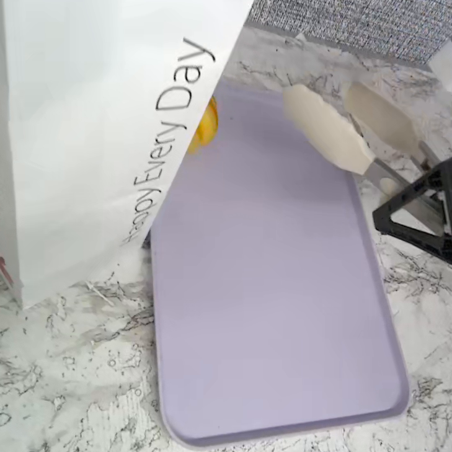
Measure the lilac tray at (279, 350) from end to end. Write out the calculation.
Actual size ~ 37.7 cm
Edges: (234, 86), (290, 432)
Size in the image = sqrt((290 - 234)**2 + (432 - 86)**2) = 351 px
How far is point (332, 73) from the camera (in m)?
0.637
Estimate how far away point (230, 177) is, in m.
0.463
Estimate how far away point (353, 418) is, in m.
0.405
